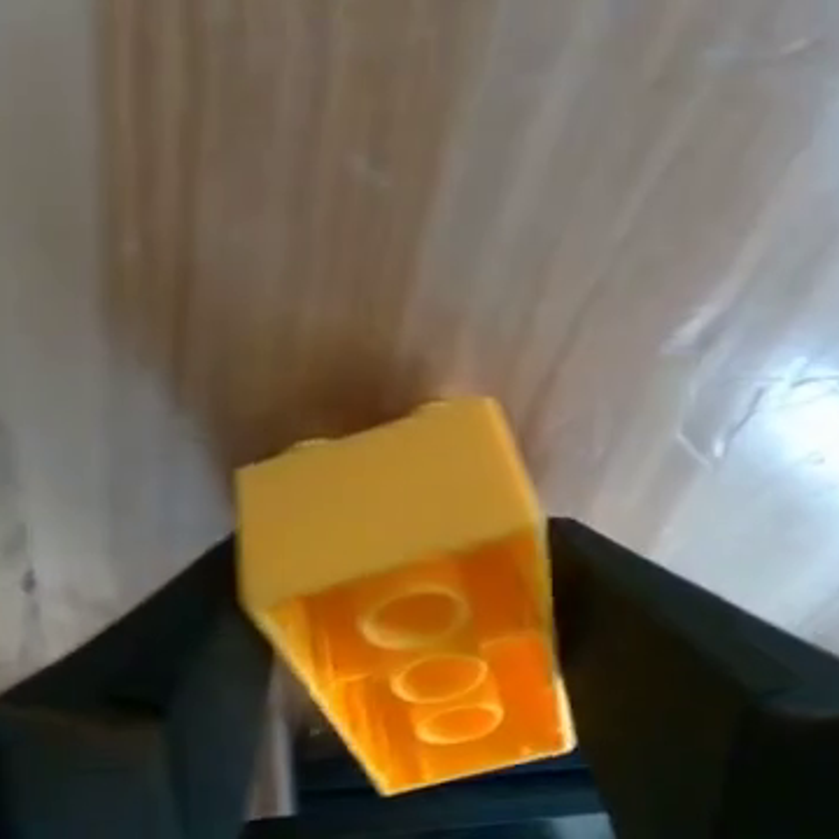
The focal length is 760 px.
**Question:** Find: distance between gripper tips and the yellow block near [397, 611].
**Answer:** The fingertips are 2.8 centimeters from the yellow block near [397, 611].

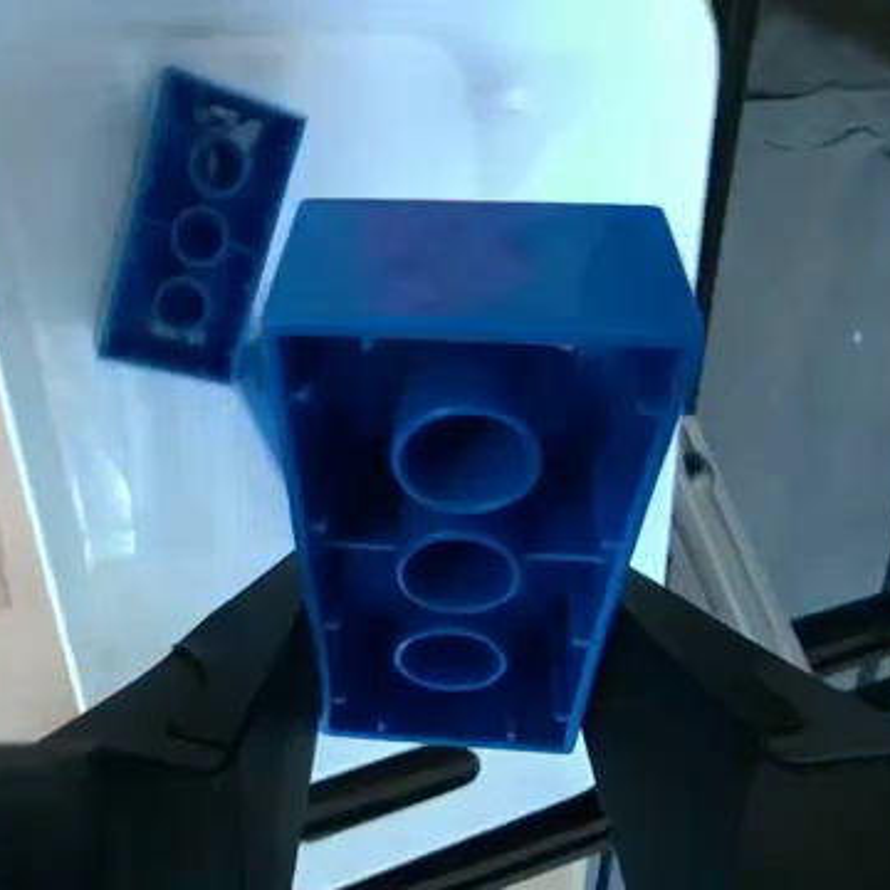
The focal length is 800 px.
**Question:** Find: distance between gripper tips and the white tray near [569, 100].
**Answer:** The fingertips are 14.2 centimeters from the white tray near [569, 100].

